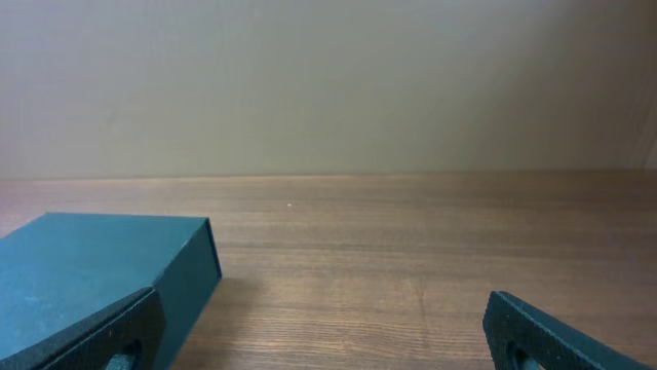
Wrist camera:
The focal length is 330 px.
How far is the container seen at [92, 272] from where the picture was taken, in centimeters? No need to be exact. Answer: Approximately 28 cm.
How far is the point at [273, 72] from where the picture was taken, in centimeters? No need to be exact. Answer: Approximately 57 cm.
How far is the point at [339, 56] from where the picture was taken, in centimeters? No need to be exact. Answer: Approximately 55 cm.
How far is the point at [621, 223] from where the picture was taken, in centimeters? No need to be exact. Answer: Approximately 45 cm.
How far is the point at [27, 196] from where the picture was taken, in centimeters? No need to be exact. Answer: Approximately 62 cm.
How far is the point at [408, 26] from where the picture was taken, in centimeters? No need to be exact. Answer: Approximately 52 cm.
